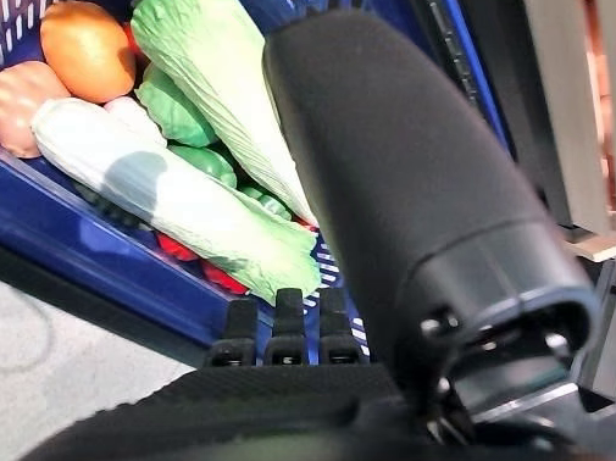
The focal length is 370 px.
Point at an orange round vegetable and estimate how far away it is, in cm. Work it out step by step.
Position in the image: (87, 49)
Endpoints: (50, 65), (125, 35)
Size in pixels = √((125 − 50)² + (65 − 35)²) = 81 px
Actual size ≈ 6.8 cm
Distance = focal length × actual size ÷ size in pixels = 370 × 6.8 ÷ 81 = 31.1 cm
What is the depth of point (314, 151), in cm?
7.2
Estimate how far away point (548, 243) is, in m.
0.052
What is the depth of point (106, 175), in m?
0.307
